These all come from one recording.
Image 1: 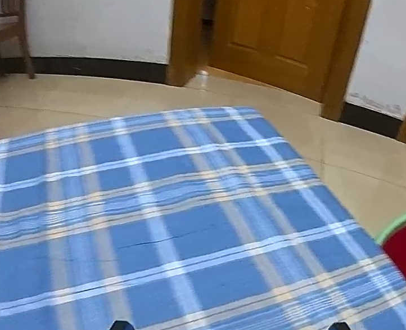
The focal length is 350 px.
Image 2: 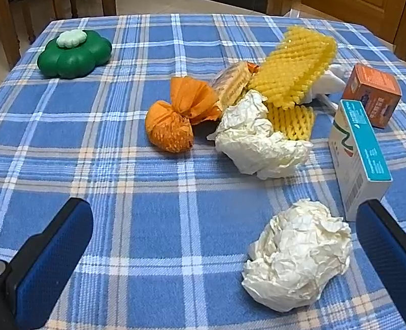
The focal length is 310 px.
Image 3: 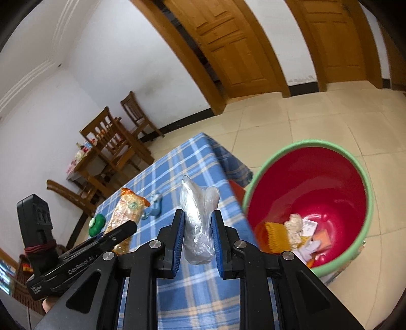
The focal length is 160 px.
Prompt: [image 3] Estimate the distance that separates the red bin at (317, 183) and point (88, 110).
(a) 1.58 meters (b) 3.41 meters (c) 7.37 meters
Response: b

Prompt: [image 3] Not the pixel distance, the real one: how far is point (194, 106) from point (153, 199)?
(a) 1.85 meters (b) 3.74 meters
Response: a

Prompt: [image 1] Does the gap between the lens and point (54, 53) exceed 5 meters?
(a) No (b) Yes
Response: a

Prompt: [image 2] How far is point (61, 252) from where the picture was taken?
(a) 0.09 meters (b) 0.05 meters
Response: a

